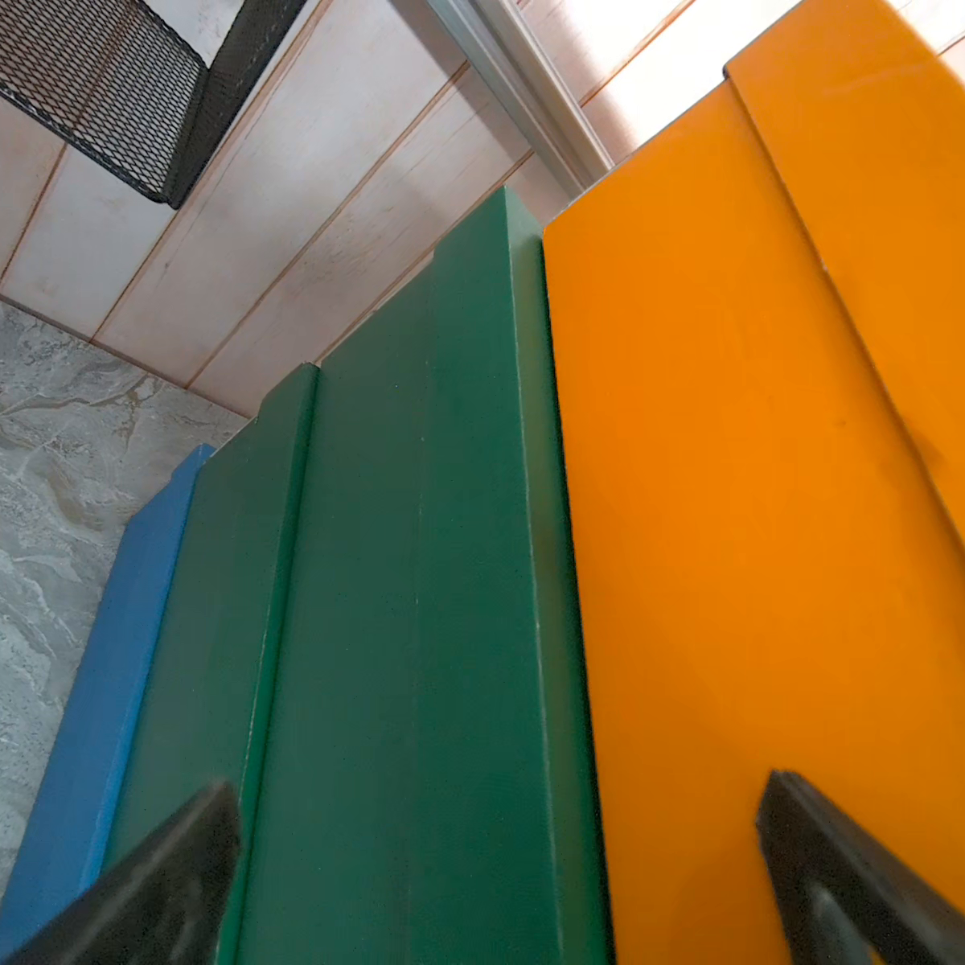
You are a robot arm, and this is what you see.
Please state the horizontal and vertical adjustment that aligns the gripper's axis with the orange box near <745, 544>. Tell me briefly. Shift it 2.1 in to the right and 1.0 in up.
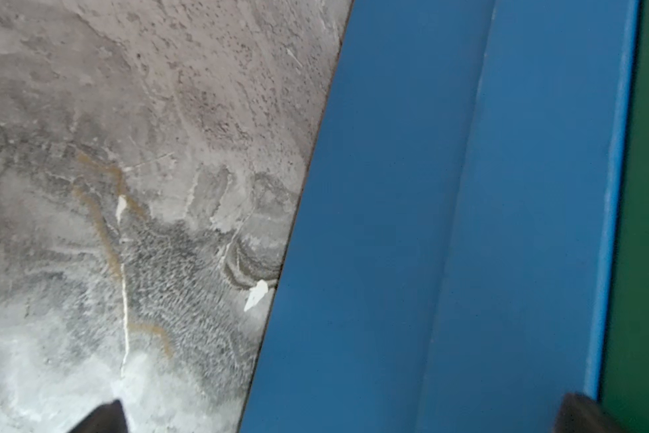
Please state the horizontal and vertical adjustment that aligns the gripper's axis with the blue box near <441, 170>. Tell me briefly. Shift it 1.2 in to the right and 0.8 in up.
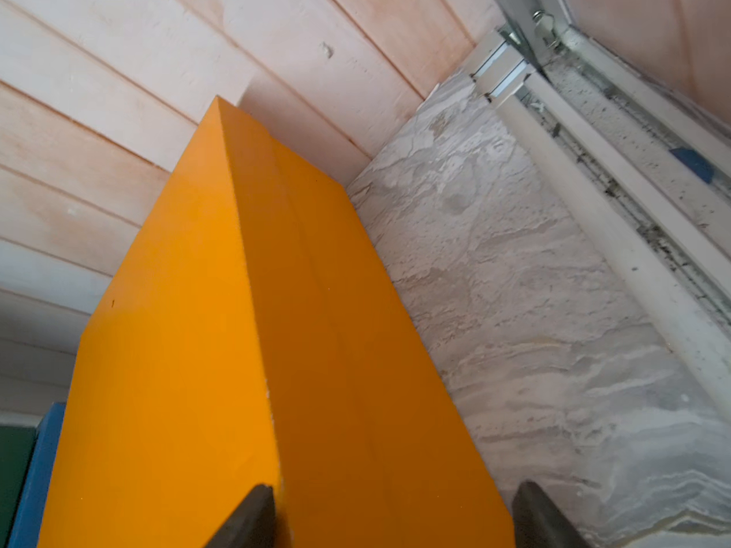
Please state the horizontal and vertical adjustment that aligns the gripper's axis with the blue shoebox near <25, 520>. Tell me briefly. Shift it 11.6 in to the left and 8.0 in down.
